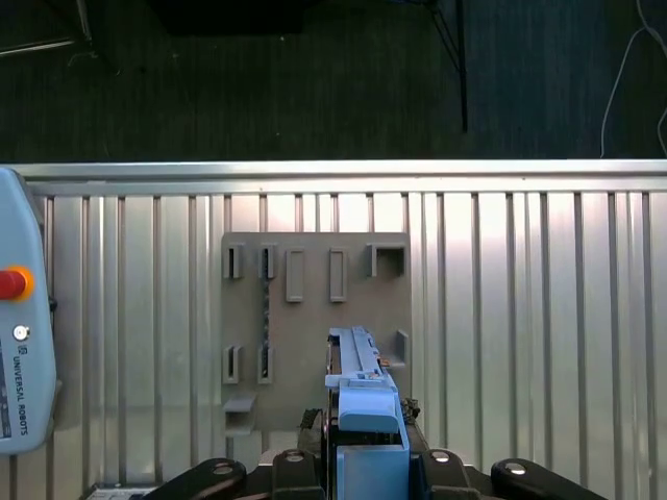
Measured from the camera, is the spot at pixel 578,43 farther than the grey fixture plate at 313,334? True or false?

true

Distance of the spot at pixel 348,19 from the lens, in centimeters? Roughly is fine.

128 centimeters

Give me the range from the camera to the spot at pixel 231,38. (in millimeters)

1275 millimeters

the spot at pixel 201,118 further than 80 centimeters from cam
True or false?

true

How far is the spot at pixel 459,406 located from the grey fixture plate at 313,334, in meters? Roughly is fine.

0.18 meters

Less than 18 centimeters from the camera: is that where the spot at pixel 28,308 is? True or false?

false

